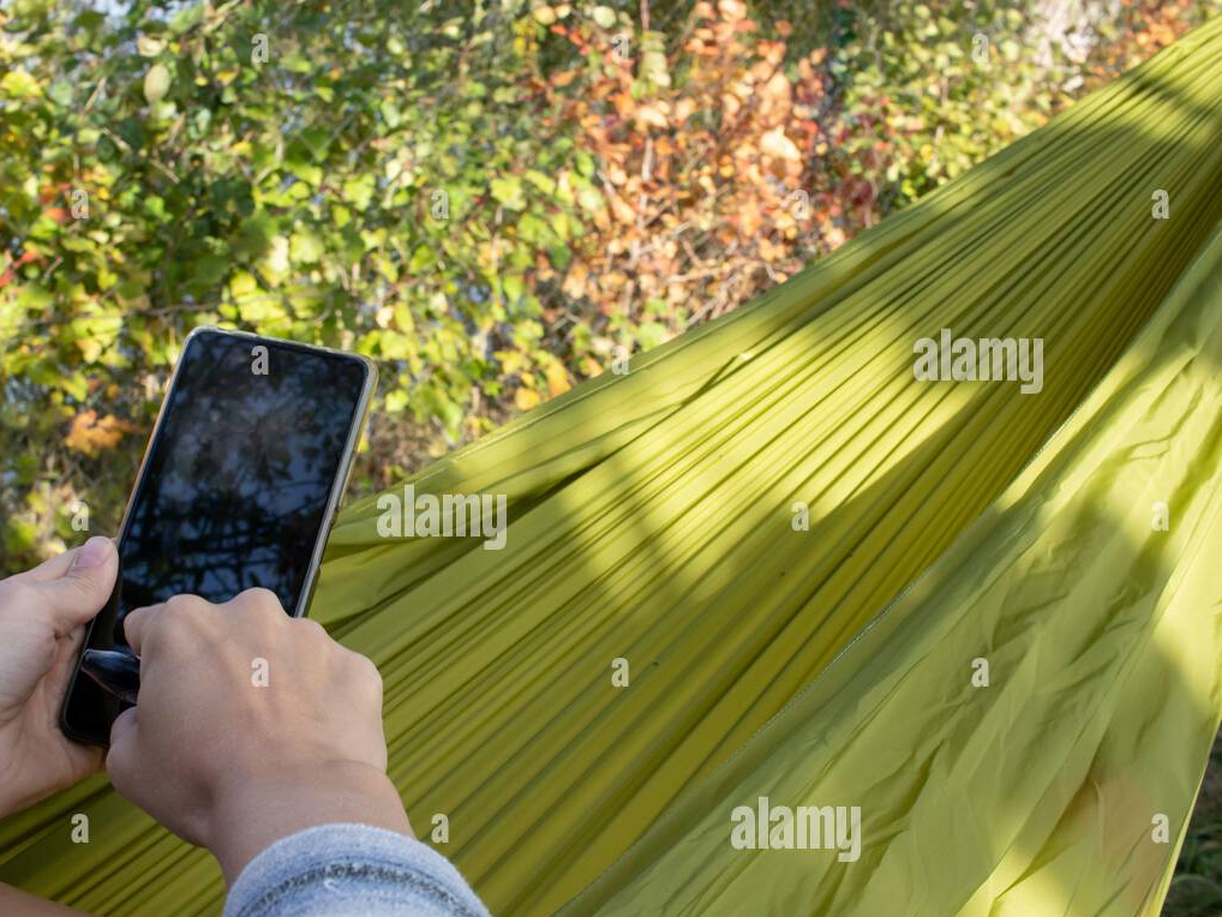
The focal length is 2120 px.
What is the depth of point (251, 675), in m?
0.513
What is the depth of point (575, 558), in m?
0.899
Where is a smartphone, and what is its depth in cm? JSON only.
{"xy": [228, 489], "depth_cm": 71.6}
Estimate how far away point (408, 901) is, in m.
0.439
